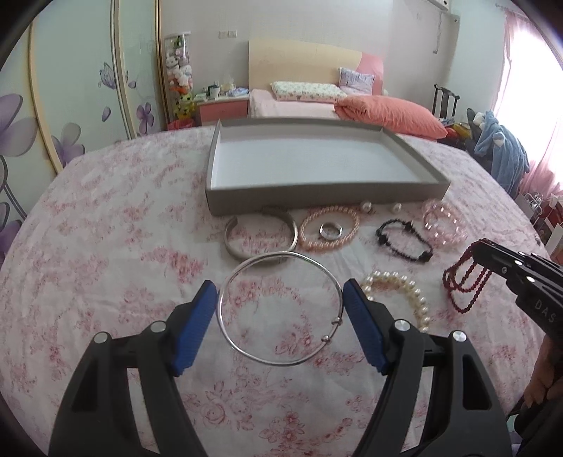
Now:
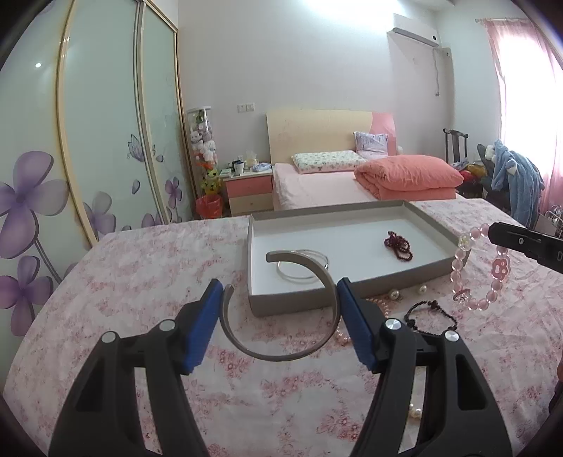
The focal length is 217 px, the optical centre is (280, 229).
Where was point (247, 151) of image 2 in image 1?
[224, 76]
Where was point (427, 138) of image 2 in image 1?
[416, 89]
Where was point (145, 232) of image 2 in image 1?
[111, 149]
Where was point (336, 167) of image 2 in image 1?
[316, 97]
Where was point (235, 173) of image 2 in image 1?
[209, 97]
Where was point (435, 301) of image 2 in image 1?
[409, 223]
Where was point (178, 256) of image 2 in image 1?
[140, 164]
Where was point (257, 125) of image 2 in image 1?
[238, 51]
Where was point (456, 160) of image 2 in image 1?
[442, 116]
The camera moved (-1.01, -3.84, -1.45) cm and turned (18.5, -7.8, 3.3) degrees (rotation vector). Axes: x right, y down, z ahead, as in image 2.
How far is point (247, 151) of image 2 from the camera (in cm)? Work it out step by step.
Match in image 1: (224, 76)
Lens distortion: too large to triangulate
Estimated depth ≈ 216.8 cm
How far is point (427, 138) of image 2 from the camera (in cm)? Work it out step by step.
Match in image 1: (416, 89)
Lens distortion: too large to triangulate
Estimated depth ≈ 225.2 cm
